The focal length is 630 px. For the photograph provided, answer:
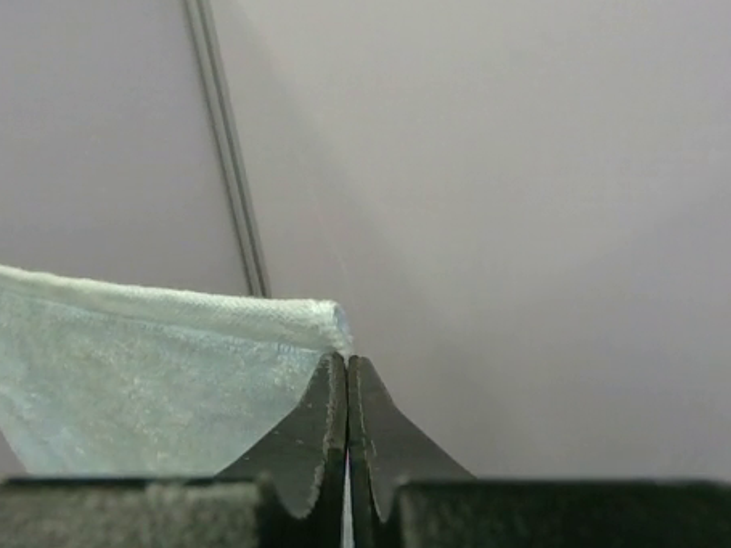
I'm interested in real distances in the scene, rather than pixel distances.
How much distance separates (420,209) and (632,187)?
0.273 metres

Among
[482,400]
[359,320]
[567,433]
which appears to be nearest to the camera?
[567,433]

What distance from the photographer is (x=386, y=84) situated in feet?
2.593

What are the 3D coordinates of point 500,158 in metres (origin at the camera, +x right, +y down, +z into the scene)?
(0.154, -0.132, 0.726)

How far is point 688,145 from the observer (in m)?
0.596

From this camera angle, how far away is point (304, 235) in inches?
39.16

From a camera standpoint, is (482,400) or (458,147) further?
(482,400)

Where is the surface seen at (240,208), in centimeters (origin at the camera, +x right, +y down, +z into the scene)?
(-20.9, -10.9, 104.8)

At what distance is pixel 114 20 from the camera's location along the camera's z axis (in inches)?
34.16

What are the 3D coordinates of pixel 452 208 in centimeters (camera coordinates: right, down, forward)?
(10.9, -8.2, 79.5)

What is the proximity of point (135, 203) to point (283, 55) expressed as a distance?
0.305m

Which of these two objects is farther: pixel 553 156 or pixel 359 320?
pixel 359 320

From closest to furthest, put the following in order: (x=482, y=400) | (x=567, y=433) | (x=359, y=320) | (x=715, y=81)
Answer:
1. (x=715, y=81)
2. (x=567, y=433)
3. (x=482, y=400)
4. (x=359, y=320)

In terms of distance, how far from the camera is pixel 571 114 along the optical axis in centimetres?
65.7

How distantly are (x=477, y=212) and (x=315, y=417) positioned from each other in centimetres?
69.2

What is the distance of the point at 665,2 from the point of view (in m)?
0.568

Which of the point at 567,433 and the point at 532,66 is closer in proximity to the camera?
the point at 532,66

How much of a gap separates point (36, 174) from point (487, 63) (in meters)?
0.587

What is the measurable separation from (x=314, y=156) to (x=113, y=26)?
1.077 feet

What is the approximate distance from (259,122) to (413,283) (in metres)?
0.345

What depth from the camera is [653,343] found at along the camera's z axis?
69.0 cm

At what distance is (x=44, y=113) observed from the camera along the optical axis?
2.670ft

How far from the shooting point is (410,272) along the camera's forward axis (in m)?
0.880
